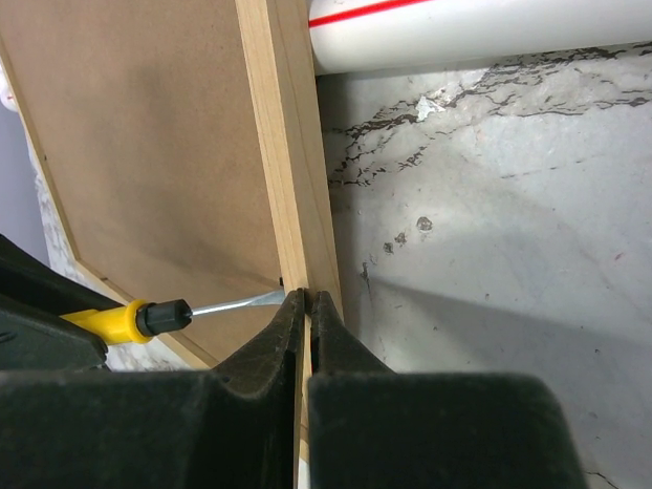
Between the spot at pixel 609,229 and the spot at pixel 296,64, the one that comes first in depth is the spot at pixel 609,229.
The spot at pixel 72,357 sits 0.171m from the camera.
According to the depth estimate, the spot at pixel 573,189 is 0.105m from the camera.
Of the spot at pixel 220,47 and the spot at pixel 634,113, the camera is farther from the spot at pixel 220,47.
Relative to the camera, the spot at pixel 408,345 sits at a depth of 0.156m.
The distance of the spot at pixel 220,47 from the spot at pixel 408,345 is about 0.137m.
